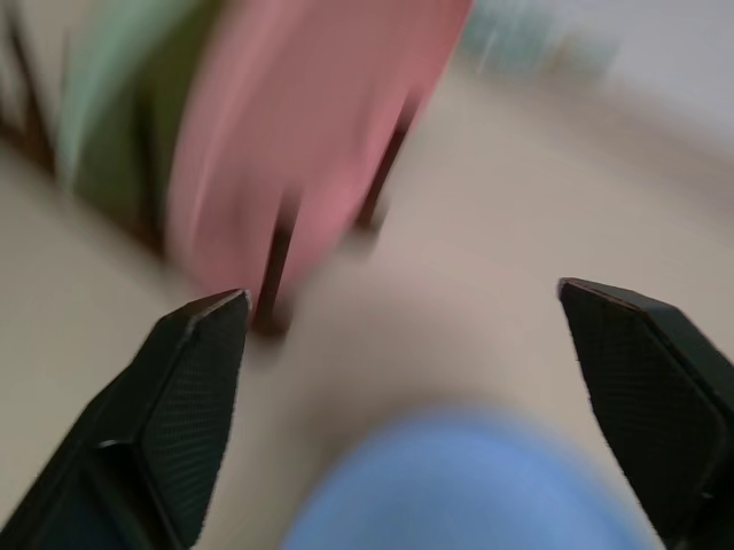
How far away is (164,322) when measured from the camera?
75 millimetres

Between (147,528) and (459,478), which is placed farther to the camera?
(459,478)

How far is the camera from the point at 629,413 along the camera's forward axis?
7.6 cm

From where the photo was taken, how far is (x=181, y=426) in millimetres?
67

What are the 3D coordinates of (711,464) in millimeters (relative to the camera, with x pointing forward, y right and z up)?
(60, 47, -26)

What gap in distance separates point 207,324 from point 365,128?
16.1 cm

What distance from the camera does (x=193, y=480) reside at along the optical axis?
7.0 centimetres

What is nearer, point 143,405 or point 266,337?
point 143,405

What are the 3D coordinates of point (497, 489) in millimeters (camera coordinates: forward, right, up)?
(226, 68, -108)

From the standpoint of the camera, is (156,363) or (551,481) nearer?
(156,363)

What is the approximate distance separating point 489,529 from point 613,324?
0.179 meters

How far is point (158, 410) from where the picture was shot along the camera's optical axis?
0.200 ft

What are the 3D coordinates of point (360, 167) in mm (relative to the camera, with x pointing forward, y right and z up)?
(238, 0, 56)

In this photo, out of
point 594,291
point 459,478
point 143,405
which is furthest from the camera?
point 459,478

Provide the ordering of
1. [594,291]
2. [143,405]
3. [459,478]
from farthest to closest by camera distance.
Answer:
[459,478] → [594,291] → [143,405]

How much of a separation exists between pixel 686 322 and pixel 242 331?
0.082m

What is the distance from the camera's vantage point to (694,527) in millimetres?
63

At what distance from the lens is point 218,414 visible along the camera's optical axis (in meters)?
0.080

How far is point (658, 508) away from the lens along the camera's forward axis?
7.0 cm

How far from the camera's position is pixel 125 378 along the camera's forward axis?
0.209ft

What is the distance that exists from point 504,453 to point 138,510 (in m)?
0.205

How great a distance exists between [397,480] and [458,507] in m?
0.035
